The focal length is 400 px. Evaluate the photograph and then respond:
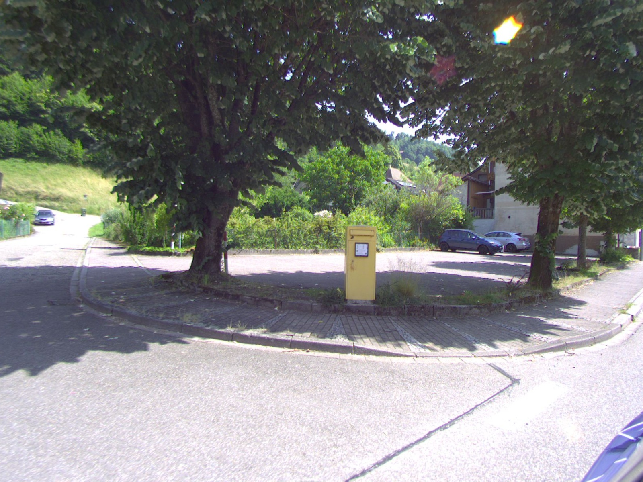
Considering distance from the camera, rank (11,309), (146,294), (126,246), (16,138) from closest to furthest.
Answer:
(11,309) < (146,294) < (126,246) < (16,138)

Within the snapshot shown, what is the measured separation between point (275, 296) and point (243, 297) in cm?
56

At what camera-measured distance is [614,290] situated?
1085cm

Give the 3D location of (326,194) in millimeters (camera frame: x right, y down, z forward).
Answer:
(518, -5211, 45976)

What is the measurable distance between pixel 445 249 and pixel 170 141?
71.0 ft

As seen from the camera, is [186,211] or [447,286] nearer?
[186,211]

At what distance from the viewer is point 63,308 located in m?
6.36

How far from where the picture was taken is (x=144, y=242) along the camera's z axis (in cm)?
1749

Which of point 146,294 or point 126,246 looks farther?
point 126,246

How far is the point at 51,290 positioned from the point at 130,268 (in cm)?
318

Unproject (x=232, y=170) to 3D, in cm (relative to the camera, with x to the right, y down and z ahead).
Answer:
(-169, -128, 754)

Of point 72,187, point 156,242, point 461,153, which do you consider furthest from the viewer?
point 72,187

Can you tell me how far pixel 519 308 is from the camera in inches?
302

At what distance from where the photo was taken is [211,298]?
7.11m

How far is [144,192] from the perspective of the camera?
7340mm

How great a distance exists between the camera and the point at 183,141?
783cm

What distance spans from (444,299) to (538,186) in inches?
138

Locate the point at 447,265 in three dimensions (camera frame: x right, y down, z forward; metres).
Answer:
(4.86, 0.91, 15.64)

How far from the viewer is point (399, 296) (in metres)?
6.78

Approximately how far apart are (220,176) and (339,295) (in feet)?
9.86

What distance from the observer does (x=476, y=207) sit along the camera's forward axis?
111 ft

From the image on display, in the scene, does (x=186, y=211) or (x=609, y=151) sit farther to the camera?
(x=609, y=151)

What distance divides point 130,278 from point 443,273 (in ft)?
29.3
